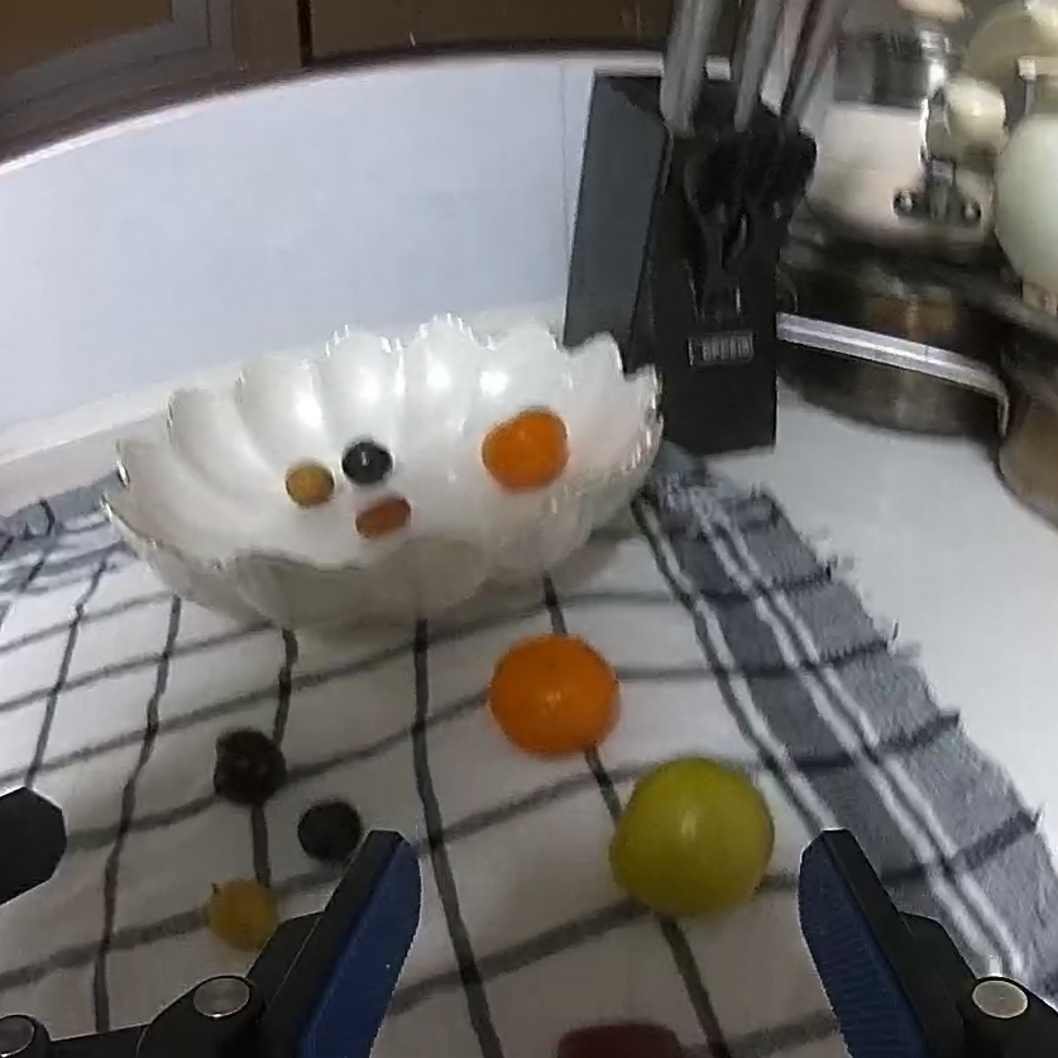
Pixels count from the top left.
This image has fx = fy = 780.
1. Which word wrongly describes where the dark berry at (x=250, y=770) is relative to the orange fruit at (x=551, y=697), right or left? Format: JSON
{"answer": "right"}
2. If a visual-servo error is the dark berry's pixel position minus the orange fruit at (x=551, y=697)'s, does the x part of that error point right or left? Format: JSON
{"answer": "left"}
